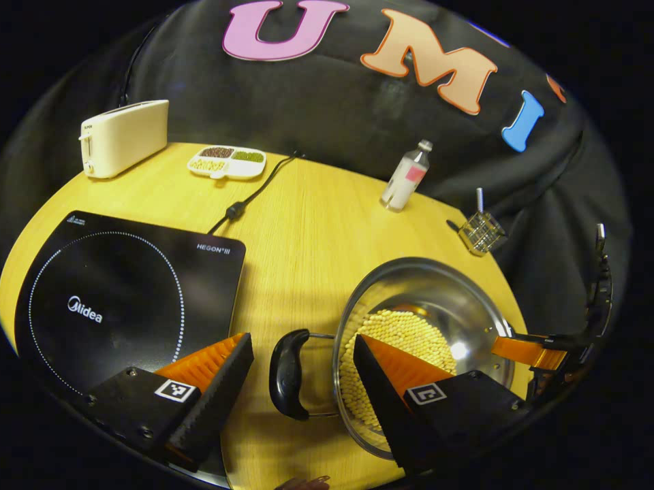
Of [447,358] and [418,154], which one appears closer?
[447,358]

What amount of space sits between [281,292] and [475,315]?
9.77 inches

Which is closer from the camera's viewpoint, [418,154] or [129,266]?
[129,266]

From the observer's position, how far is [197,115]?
0.414 m

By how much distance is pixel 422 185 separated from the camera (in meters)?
0.572

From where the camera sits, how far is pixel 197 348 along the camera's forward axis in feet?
0.359

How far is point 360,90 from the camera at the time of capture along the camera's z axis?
37.2 centimetres

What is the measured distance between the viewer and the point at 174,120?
41.0 cm

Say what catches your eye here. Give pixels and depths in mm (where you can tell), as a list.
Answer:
- steel pot (426, 299): 243 mm
- round wooden table (306, 224): 327 mm
- power cord (252, 197)
- black induction cooktop (128, 292): 111 mm

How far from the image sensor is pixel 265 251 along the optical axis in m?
0.259

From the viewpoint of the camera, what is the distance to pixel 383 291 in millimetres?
218

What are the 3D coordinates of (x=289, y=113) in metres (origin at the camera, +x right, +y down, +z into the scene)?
(-0.080, -0.362, 0.431)

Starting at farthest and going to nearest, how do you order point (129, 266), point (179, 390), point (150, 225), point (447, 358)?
point (447, 358) > point (150, 225) > point (129, 266) > point (179, 390)

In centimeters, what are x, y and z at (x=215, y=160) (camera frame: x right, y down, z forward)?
(-20.2, -18.0, 33.8)

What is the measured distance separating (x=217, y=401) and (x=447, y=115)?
644mm

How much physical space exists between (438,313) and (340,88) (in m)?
0.528

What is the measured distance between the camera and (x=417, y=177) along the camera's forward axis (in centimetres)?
39.5

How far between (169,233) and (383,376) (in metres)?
0.209
